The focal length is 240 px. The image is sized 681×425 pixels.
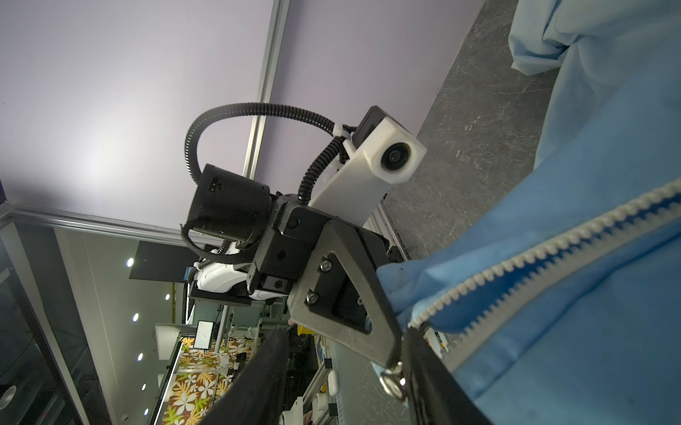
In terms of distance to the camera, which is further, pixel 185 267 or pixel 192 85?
pixel 185 267

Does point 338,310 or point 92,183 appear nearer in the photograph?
point 338,310

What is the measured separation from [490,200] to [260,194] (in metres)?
0.35

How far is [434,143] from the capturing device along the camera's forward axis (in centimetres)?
54.1

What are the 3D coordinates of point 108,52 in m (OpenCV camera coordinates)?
(-0.475, -0.287, 0.482)

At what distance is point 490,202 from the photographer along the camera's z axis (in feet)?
1.25

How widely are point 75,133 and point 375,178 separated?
2.476ft

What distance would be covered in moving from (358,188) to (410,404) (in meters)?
0.12

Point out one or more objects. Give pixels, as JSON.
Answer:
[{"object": "white zipper", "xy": [552, 243]}]

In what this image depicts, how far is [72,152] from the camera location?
56.5 centimetres

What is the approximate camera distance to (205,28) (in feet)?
1.59

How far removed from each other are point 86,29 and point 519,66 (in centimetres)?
76.1

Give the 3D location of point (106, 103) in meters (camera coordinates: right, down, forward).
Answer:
(-0.525, -0.208, 0.526)

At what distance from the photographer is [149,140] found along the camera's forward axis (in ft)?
1.89

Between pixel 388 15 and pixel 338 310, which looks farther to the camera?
pixel 388 15

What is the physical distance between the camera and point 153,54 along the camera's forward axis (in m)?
0.49

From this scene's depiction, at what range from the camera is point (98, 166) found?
0.59 meters

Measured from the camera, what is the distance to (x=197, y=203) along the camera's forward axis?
0.19 metres
